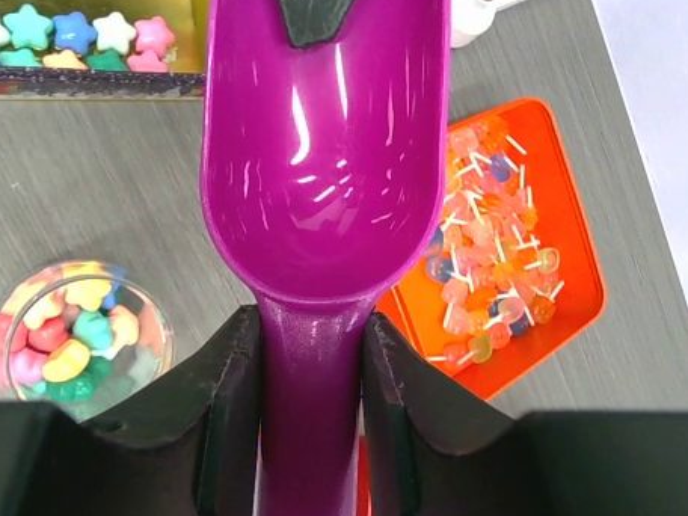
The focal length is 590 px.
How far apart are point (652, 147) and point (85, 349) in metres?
0.55

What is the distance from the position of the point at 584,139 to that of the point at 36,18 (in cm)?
46.1

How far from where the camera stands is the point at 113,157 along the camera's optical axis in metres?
0.35

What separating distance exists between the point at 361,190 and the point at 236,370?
0.201 ft

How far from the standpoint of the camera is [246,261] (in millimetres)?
131

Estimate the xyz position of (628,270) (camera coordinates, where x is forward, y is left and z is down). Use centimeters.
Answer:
(58.4, -27.8, 1.2)

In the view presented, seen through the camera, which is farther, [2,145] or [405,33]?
[2,145]

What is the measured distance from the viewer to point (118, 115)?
0.35 m

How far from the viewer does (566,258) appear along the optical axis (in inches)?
19.43

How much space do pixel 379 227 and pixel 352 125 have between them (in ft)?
0.10

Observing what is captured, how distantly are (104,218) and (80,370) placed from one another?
0.314 feet

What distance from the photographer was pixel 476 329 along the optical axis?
0.47 meters

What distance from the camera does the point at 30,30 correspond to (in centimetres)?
30.7

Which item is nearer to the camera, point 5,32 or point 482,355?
point 5,32

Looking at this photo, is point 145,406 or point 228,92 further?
point 228,92

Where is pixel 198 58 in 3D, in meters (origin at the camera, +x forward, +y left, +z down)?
(0.365, 0.091, -0.125)

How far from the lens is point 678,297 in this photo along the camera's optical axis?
0.62m

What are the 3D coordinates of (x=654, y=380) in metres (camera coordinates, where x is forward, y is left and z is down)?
(0.601, -0.312, 0.124)

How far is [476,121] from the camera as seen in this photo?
0.42 metres

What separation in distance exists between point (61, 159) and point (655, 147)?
53.3 centimetres

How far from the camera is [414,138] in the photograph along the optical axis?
0.14 m

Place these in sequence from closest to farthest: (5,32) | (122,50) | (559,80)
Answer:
(5,32) → (122,50) → (559,80)

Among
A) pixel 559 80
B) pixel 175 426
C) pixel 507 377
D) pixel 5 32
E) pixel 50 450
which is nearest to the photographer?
pixel 50 450
